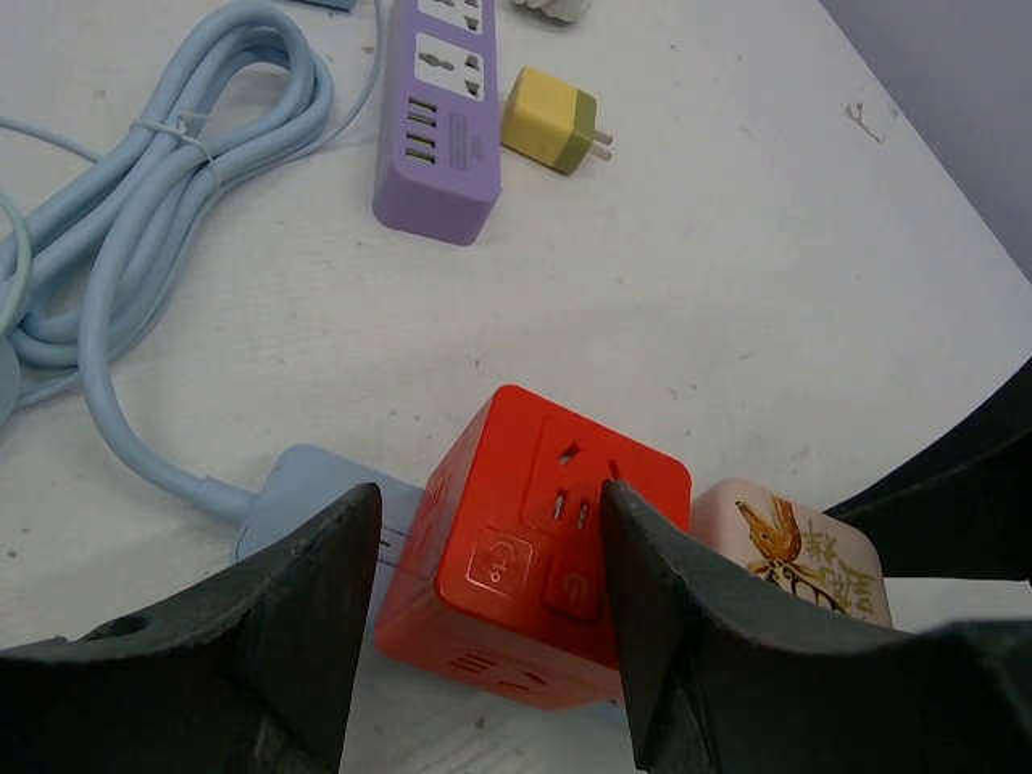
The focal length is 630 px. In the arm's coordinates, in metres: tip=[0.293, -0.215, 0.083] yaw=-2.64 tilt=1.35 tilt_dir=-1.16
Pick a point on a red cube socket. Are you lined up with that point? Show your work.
Red cube socket: pixel (540, 565)
Going straight down, the gripper lands at: (491, 495)
Offset right in the image ~ 0.009 m
Offset up in the image ~ -0.017 m
Image right, in the arm's axes = (cos(yaw), sin(yaw)) = (cos(-2.64), sin(-2.64)) = (-0.877, -0.481)
Image up, in the arm's axes = (-sin(yaw), cos(yaw)) = (0.481, -0.877)
Move = offset right * image right + offset up * image up = 0.009 * (-0.877, -0.481) + (-0.017) * (0.481, -0.877) = (-0.016, 0.011) m
Target = tip + move = (0.293, -0.215) + (-0.016, 0.011) = (0.277, -0.204) m
Length of the move = sqrt((-0.016)**2 + 0.011**2) = 0.019 m
Lined up (within 0.02 m)? 0.019 < 0.02, so yes
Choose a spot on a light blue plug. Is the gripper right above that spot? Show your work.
Light blue plug: pixel (315, 492)
Going straight down, the gripper lands at: (491, 495)
Offset right in the image ~ -0.035 m
Offset up in the image ~ 0.015 m
Image right, in the arm's axes = (cos(yaw), sin(yaw)) = (cos(-2.64), sin(-2.64)) = (-0.877, -0.481)
Image up, in the arm's axes = (-sin(yaw), cos(yaw)) = (0.481, -0.877)
Move = offset right * image right + offset up * image up = -0.035 * (-0.877, -0.481) + 0.015 * (0.481, -0.877) = (0.038, 0.004) m
Target = tip + move = (0.293, -0.215) + (0.038, 0.004) = (0.331, -0.211) m
Length of the move = sqrt(0.038**2 + 0.004**2) = 0.038 m
Lined up (within 0.02 m)? 0.038 >= 0.02, so no
